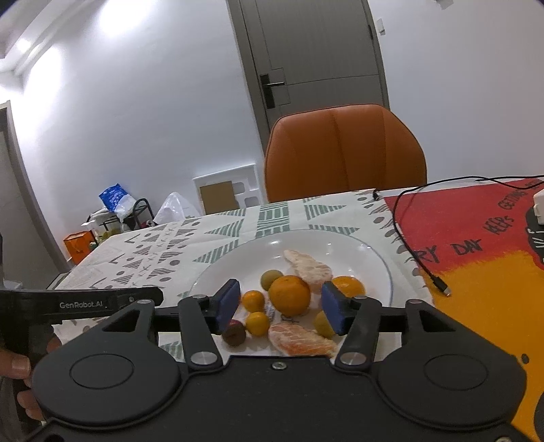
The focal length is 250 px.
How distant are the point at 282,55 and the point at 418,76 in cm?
84.4

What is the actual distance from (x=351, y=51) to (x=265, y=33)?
56.0 cm

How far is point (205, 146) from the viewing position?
1.649 meters

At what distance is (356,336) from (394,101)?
1.658 metres

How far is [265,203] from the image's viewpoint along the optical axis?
5.855 feet

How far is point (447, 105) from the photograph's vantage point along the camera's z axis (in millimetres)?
797

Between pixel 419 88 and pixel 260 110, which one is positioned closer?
pixel 419 88

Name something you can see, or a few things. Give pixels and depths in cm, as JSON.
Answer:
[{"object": "plate", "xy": [374, 258], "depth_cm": 24.8}, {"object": "peeled segments", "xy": [301, 342], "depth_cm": 18.8}]

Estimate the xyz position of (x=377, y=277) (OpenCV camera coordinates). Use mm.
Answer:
(95, 51, 230)

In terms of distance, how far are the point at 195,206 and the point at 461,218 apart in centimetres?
173.6

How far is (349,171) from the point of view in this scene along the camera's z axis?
2.415 ft

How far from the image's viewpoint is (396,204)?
1.331ft

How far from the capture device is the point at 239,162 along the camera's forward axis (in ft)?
5.557

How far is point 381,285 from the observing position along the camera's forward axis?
0.712ft

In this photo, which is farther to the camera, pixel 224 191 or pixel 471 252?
pixel 224 191

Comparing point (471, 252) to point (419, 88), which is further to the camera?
point (419, 88)

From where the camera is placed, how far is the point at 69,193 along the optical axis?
184.0 centimetres

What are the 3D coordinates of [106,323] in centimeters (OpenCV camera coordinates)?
(-5.7, 3.3, 6.5)
